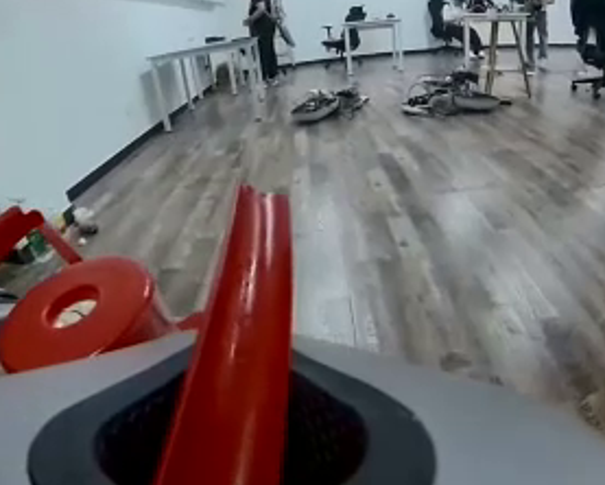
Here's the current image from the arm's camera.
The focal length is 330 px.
Prompt: Say which is more distant from the camera: pixel (123, 1) or pixel (322, 278).
Response: pixel (123, 1)

Prompt: Given 0.84 meters, is pixel (12, 180) nearer the camera than that?
Response: nope

Prompt: In terms of distance to the camera, which is greater: pixel (392, 208) or pixel (295, 127)?
Response: pixel (295, 127)

